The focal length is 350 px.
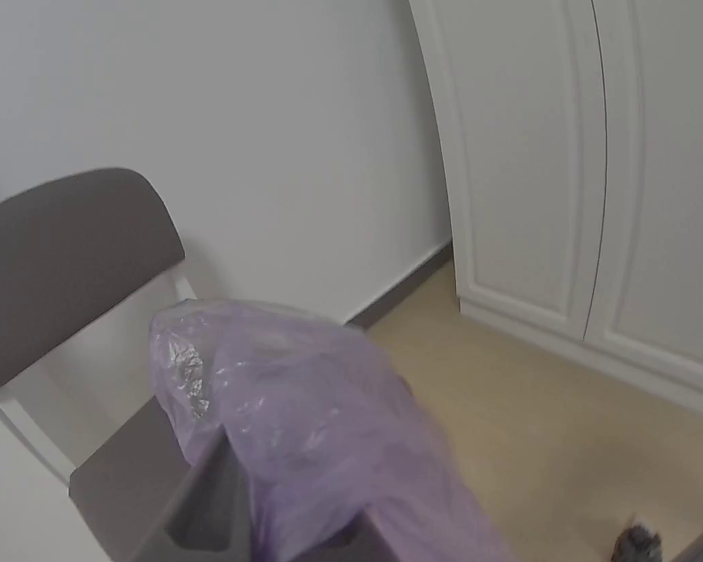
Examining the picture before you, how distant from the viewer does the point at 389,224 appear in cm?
114.5

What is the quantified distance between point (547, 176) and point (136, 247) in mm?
818

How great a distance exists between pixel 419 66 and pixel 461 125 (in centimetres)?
41.0

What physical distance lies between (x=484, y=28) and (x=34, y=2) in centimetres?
90.3

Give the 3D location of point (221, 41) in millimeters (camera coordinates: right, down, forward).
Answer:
(-261, -525, 619)

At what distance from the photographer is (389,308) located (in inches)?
49.62

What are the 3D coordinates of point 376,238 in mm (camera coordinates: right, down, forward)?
(79, -132, 1120)

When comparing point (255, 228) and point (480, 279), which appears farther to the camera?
point (480, 279)

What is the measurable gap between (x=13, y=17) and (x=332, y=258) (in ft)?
3.163

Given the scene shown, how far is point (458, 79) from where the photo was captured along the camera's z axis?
2.416ft

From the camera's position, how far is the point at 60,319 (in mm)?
359

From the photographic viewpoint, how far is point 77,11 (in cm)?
40.2

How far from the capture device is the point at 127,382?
0.703 meters

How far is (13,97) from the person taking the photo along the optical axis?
15.01 inches

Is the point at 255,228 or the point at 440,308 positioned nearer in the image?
the point at 255,228

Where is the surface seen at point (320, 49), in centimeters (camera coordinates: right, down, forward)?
(-5.3, -59.4, 79.2)

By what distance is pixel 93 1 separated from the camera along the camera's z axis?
1.362 feet

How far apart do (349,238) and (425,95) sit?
55.8 cm

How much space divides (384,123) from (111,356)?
0.977 metres

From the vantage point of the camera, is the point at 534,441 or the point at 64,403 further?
the point at 534,441

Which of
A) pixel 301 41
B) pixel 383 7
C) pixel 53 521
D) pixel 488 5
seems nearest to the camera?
pixel 53 521

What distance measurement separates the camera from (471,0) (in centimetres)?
59.5

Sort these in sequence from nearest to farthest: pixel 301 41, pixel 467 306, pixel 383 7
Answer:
pixel 301 41
pixel 383 7
pixel 467 306
